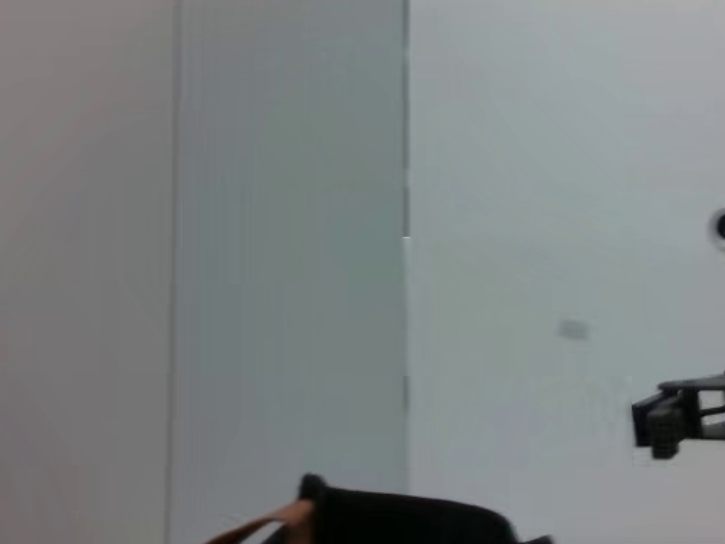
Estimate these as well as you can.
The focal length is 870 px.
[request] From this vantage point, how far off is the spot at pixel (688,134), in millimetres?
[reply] 928
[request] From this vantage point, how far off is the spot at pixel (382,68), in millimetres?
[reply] 1000
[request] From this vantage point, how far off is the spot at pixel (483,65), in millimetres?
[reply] 1041
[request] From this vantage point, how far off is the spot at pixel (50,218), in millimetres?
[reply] 586
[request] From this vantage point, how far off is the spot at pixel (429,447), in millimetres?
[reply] 1047
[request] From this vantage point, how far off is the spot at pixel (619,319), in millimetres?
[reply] 950
